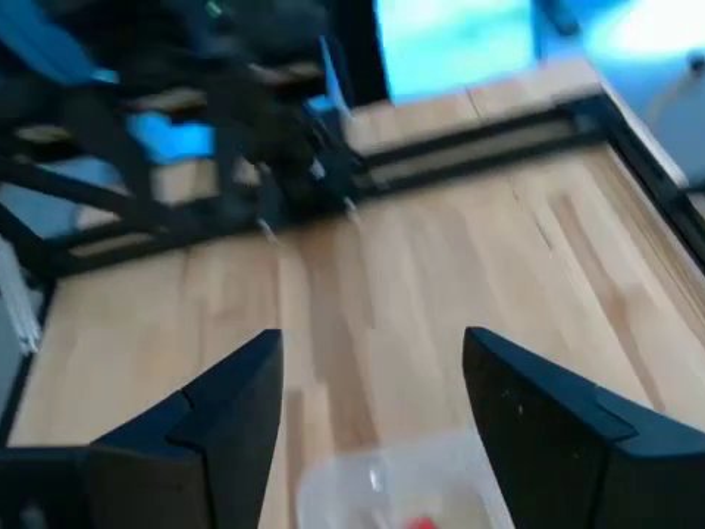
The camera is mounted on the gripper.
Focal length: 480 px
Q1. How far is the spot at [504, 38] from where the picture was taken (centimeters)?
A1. 226.1 cm

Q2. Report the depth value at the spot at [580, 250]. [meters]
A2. 0.490 m

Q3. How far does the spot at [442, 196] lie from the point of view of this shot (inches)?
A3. 22.6 in

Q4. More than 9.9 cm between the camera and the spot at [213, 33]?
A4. Yes

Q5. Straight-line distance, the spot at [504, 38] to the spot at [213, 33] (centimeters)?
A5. 236.0 cm

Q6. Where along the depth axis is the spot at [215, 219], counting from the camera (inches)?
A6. 23.7 in

